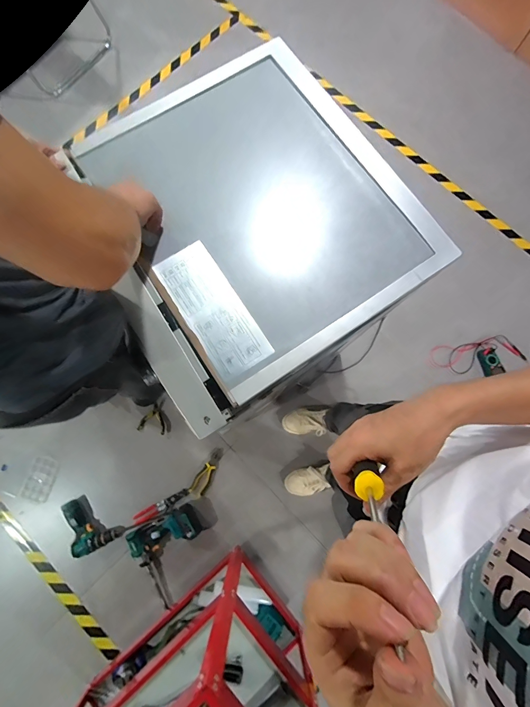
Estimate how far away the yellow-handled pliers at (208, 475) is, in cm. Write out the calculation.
Edges: (221, 448), (194, 496)
Actual span across the view ≈ 22.6 cm
Apparent span = √((221 − 194)² + (496 − 448)²) = 55 px
Focal length ≈ 330 px
Distance = focal length × actual span / apparent span = 330 × 22.6 / 55 = 135.6 cm
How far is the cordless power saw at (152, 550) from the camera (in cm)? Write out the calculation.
Edges: (133, 558), (210, 520)
Actual span across the view ≈ 31.0 cm
Apparent span = √((210 − 133)² + (558 − 520)²) = 86 px
Distance = focal length × actual span / apparent span = 330 × 31.0 / 86 = 119.0 cm
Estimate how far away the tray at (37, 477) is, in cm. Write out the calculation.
Edges: (49, 456), (31, 502)
Actual span across the view ≈ 18.8 cm
Apparent span = √((49 − 31)² + (502 − 456)²) = 49 px
Distance = focal length × actual span / apparent span = 330 × 18.8 / 49 = 126.6 cm
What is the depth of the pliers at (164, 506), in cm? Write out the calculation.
Edges: (133, 521), (189, 492)
Actual span across the view ≈ 23.9 cm
Apparent span = √((189 − 133)² + (521 − 492)²) = 63 px
Distance = focal length × actual span / apparent span = 330 × 23.9 / 63 = 125.2 cm
